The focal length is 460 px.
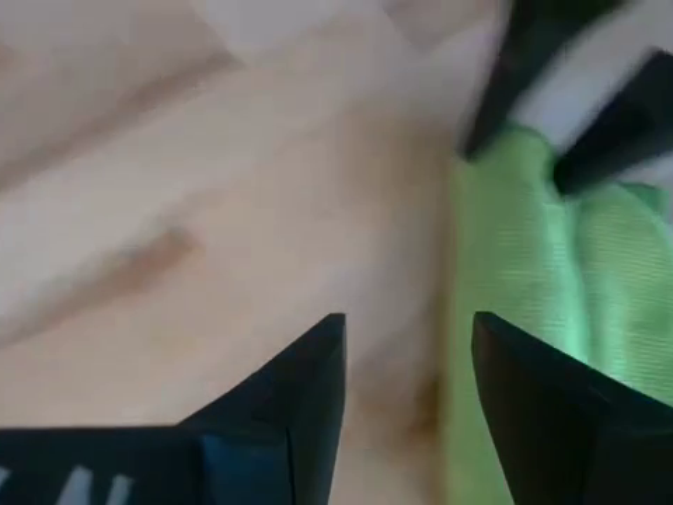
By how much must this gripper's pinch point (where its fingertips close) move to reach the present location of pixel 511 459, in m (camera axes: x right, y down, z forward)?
(0.015, 0.019, -0.026)

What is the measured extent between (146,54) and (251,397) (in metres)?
0.168

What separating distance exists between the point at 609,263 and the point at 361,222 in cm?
9.9

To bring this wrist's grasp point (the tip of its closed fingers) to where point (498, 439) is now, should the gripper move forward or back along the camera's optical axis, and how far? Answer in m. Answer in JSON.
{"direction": "back", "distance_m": 0.021}

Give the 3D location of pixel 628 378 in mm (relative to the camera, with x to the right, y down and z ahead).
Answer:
(110, 47, 163)

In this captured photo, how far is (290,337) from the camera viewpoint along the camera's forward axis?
6.44 inches

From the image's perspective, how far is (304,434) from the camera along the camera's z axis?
64 millimetres

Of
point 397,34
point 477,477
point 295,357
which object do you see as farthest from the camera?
point 397,34

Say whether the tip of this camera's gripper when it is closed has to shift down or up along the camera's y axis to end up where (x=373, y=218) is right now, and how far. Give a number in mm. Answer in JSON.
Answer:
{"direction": "up", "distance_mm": 33}

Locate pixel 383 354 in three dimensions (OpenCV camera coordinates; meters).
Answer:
(0.018, 0.037, 0.166)

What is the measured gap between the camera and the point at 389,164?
0.615 feet

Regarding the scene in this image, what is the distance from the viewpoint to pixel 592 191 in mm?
177

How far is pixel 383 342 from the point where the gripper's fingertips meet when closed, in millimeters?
61

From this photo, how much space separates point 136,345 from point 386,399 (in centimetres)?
8.8

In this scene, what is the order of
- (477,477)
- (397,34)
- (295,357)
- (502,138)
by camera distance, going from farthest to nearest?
(397,34) > (502,138) > (477,477) > (295,357)

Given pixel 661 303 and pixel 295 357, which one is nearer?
pixel 295 357

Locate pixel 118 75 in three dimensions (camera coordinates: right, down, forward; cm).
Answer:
(-8.4, -6.9, 18.1)

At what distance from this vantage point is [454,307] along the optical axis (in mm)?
166

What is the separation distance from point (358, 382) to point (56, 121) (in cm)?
14.6

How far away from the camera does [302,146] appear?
0.184 m

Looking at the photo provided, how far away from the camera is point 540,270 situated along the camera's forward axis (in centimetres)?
15.5

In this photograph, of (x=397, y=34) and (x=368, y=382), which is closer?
(x=368, y=382)

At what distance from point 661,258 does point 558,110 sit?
0.081 m

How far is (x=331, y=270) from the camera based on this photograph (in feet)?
0.565

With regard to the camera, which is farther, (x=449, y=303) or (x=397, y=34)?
(x=397, y=34)

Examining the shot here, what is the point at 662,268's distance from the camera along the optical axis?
0.171 metres

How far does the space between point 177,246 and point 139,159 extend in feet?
0.121
